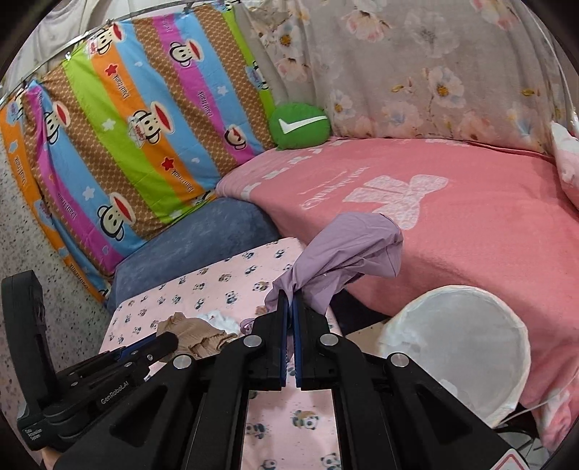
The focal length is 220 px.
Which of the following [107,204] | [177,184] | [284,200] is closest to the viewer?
[284,200]

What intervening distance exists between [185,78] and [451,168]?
1172 millimetres

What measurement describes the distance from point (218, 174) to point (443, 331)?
3.781ft

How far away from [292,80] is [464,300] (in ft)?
4.271

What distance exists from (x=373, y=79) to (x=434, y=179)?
23.60 inches

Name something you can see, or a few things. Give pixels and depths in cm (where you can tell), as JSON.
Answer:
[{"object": "purple cloth", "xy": [347, 250], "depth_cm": 12.6}, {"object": "white-lined bin", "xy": [514, 325]}]

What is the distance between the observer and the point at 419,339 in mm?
339

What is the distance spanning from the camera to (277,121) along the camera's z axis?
3.811ft

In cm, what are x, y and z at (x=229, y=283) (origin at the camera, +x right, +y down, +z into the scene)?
(-14.2, 9.5, 50.6)

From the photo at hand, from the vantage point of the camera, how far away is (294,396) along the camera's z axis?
0.258 meters

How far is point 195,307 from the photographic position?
1.544 feet

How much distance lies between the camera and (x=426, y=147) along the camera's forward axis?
0.700 meters

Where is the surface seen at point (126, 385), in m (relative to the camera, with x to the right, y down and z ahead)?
(-0.091, 0.079, 0.080)

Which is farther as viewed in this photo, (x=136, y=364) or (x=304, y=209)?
(x=304, y=209)

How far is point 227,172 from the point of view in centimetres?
113.0

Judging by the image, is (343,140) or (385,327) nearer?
(385,327)

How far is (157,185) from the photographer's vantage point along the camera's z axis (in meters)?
0.896

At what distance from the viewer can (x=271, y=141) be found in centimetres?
124.8
